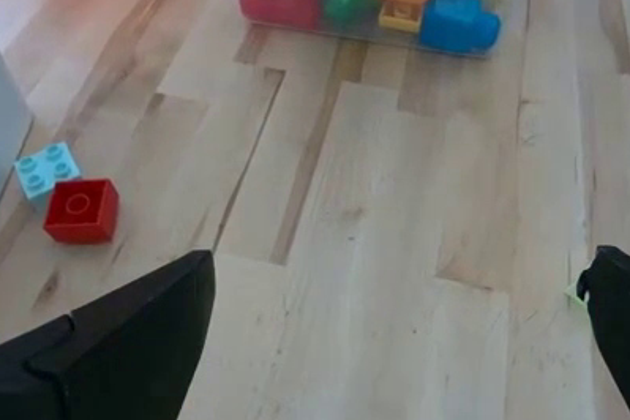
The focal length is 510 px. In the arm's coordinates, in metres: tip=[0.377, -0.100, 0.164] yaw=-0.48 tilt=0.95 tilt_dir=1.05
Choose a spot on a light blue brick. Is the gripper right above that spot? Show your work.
Light blue brick: at (46, 168)
Going straight down, the gripper lands at: (354, 417)
Error right in the image ≈ -0.189 m
Error up in the image ≈ 0.135 m
Image right, in the arm's axes = (cos(yaw), sin(yaw)) = (cos(-0.48), sin(-0.48)) = (0.887, -0.462)
Image up, in the arm's axes = (-sin(yaw), cos(yaw)) = (0.462, 0.887)
Move = error right * image right + error up * image up = -0.189 * (0.887, -0.462) + 0.135 * (0.462, 0.887) = (-0.105, 0.207) m
Goal = tip + move = (0.377, -0.100) + (-0.105, 0.207) = (0.272, 0.107) m
Distance to move = sqrt((-0.105)^2 + 0.207^2) = 0.232 m
Lined up (within 0.02 m)? 0.232 >= 0.02, so no
